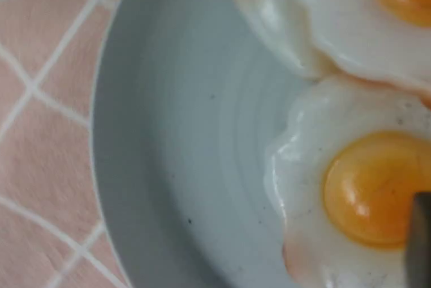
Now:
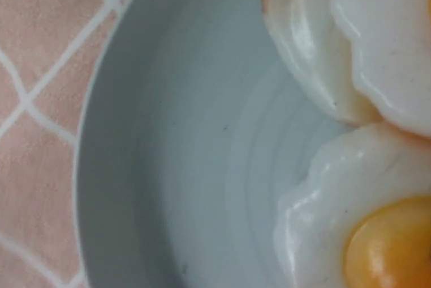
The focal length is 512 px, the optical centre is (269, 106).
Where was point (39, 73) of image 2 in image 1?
[40, 62]
